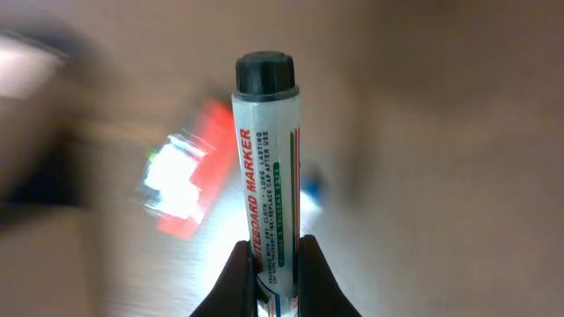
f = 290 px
- So how far away from us is pixel <277, 216> in this picture? Answer in a sentence.
- Its depth is about 7.1 cm.
- How far into the scene is pixel <553, 151>, counting from the camera? Tell me briefly.
- Looks like 18.3 cm.
- Is pixel <478, 275> less than 40 cm out from the lens?
- Yes
